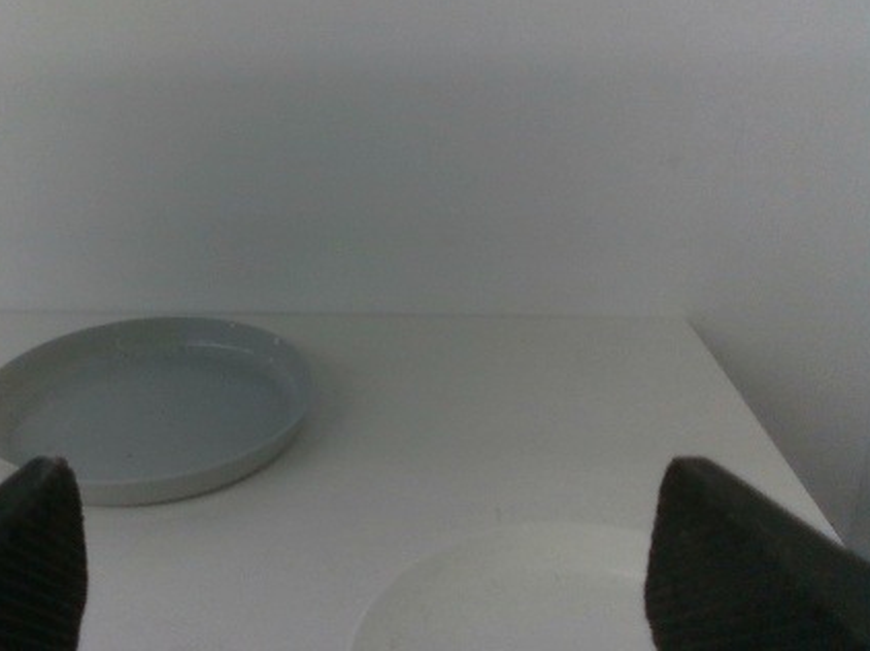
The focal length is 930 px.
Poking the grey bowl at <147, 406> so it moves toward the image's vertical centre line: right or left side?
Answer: Left.
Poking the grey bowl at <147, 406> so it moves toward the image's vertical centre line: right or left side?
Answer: Left.
